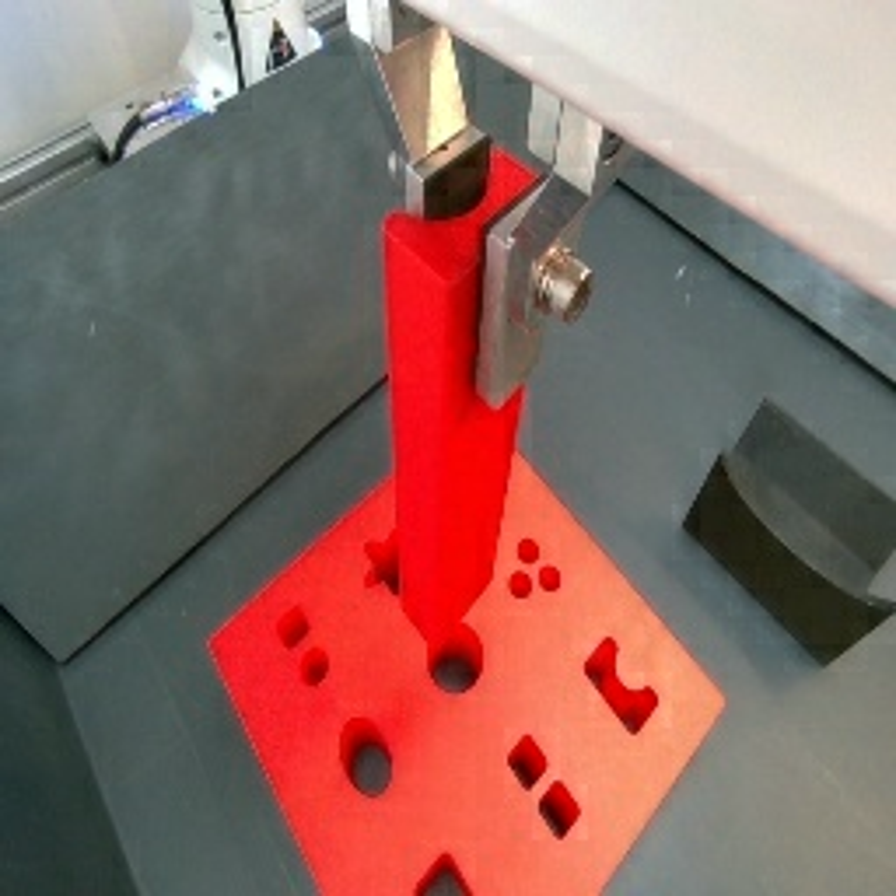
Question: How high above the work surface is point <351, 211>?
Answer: Its height is 11 centimetres.

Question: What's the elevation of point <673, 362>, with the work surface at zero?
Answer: It's 0 centimetres up.

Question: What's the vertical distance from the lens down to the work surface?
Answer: The camera is at 38 centimetres.

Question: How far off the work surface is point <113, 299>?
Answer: Its height is 15 centimetres.

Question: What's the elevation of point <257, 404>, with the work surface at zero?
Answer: It's 5 centimetres up.

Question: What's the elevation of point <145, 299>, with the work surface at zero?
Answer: It's 14 centimetres up.

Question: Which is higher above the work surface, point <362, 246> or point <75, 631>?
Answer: Point <362, 246> is higher.

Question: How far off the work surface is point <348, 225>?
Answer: It's 11 centimetres up.

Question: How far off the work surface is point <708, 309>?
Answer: It's 0 centimetres up.

